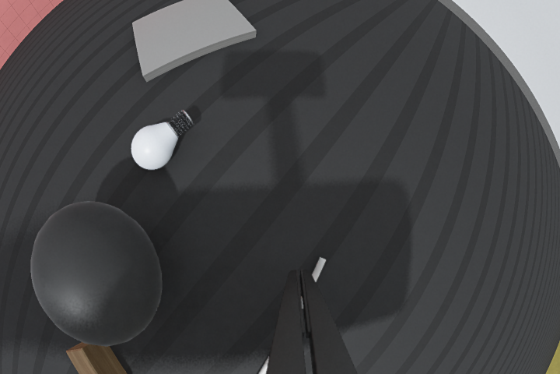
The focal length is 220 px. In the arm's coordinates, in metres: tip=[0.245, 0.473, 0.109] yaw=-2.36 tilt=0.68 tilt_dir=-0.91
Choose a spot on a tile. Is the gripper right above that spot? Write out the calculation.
Tile: pixel (187, 33)
Going straight down, the gripper lands at: (292, 267)
Gap right in the image ≈ -0.079 m
Gap up in the image ≈ 0.167 m
Image right, in the arm's axes = (cos(yaw), sin(yaw)) = (cos(-2.36), sin(-2.36)) = (-0.710, -0.704)
Image up, in the arm's axes = (-sin(yaw), cos(yaw)) = (0.704, -0.710)
Move = gap right * image right + gap up * image up = -0.079 * (-0.710, -0.704) + 0.167 * (0.704, -0.710) = (0.174, -0.063) m
New position = tip + move = (0.245, 0.473) + (0.174, -0.063) = (0.419, 0.410) m
Length of the move = sqrt(0.174^2 + (-0.063)^2) = 0.185 m
Lined up (within 0.02 m)? 0.185 >= 0.02, so no
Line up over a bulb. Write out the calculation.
Bulb: pixel (159, 141)
Going straight down, the gripper lands at: (292, 267)
Gap right in the image ≈ -0.070 m
Gap up in the image ≈ 0.063 m
Image right, in the arm's axes = (cos(yaw), sin(yaw)) = (cos(-2.36), sin(-2.36)) = (-0.710, -0.704)
Image up, in the arm's axes = (-sin(yaw), cos(yaw)) = (0.704, -0.710)
Move = gap right * image right + gap up * image up = -0.070 * (-0.710, -0.704) + 0.063 * (0.704, -0.710) = (0.094, 0.005) m
New position = tip + move = (0.245, 0.473) + (0.094, 0.005) = (0.339, 0.478) m
Length of the move = sqrt(0.094^2 + 0.005^2) = 0.094 m
Lined up already (within 0.02 m)? 0.094 >= 0.02, so no
